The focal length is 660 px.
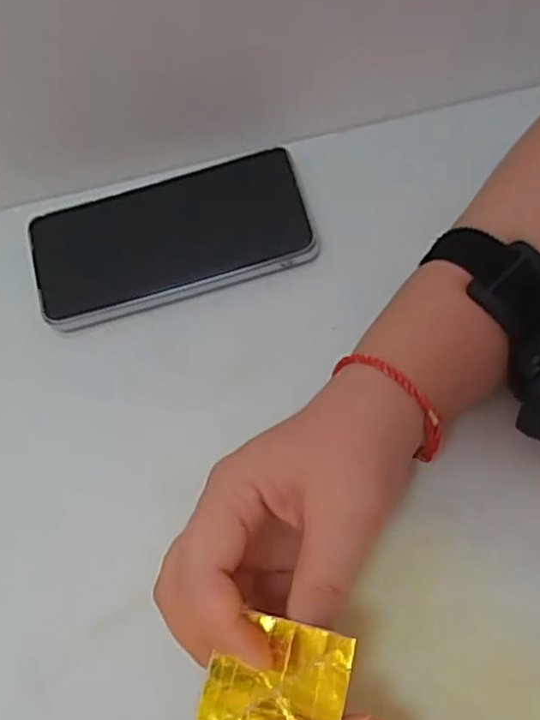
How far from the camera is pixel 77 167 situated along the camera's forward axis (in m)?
0.496

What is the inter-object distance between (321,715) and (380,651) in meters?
0.072

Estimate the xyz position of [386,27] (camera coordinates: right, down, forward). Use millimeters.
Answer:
(65, -165, 383)

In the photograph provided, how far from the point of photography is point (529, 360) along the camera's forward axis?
0.306 m

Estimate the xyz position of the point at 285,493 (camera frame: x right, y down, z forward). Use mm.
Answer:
(7, 56, 259)

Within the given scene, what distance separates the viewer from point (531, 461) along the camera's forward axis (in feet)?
1.064

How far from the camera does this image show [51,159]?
492 millimetres

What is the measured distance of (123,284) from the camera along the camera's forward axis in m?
0.419

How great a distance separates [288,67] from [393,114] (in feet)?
0.245

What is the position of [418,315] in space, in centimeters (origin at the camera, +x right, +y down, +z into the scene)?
(6.9, -1.6, 30.2)

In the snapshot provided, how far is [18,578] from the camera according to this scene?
1.219 ft

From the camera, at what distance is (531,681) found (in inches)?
10.88

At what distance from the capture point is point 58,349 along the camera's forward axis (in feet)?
1.346

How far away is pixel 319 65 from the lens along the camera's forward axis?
1.334 feet
